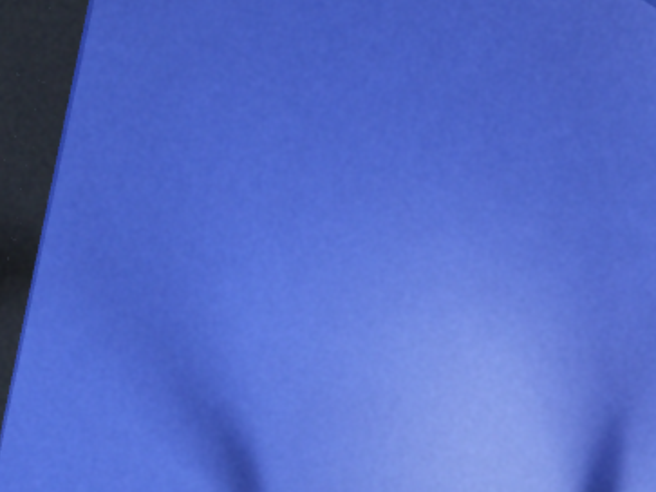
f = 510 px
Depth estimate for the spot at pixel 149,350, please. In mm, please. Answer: 118 mm
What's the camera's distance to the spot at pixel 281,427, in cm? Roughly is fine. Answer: 12 cm
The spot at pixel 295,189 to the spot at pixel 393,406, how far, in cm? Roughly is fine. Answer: 5 cm
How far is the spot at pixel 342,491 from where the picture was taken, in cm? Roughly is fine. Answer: 12 cm
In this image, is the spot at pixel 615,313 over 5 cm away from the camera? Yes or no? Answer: yes
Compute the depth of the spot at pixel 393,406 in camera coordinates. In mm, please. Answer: 111 mm
